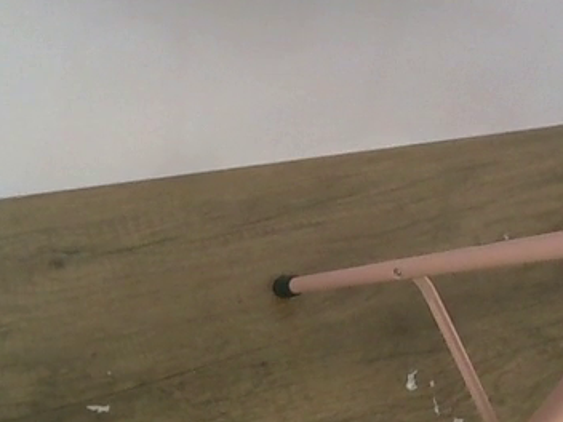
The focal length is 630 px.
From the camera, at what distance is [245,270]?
1.796 ft

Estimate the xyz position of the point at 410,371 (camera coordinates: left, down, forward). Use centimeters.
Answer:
(-10.3, 12.8, 49.2)

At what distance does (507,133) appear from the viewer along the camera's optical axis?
79.8 centimetres

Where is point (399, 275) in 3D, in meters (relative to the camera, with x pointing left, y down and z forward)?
(-0.075, 0.041, 0.396)

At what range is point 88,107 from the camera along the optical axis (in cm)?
55.1

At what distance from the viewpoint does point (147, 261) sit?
0.541 m

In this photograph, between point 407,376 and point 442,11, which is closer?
point 407,376

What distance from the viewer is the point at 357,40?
0.616m

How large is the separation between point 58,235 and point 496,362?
0.388 meters

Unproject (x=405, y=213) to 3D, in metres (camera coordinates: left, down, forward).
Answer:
(-0.128, 0.003, 0.643)

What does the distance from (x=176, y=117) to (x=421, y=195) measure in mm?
270

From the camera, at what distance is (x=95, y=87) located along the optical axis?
540 millimetres

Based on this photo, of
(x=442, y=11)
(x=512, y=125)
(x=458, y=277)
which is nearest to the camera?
(x=458, y=277)

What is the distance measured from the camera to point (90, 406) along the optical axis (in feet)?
1.404

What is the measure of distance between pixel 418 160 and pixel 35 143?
0.406 meters

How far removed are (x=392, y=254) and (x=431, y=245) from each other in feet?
0.151

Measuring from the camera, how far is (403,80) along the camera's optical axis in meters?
0.674

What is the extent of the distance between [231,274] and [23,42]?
0.812 ft

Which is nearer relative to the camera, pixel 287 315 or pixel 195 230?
pixel 287 315

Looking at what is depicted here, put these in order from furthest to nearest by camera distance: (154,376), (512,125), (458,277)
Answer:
(512,125) > (458,277) > (154,376)

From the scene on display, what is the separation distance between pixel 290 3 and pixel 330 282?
25.5cm

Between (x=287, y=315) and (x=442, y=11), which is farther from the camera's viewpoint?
(x=442, y=11)

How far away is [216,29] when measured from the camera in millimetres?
550
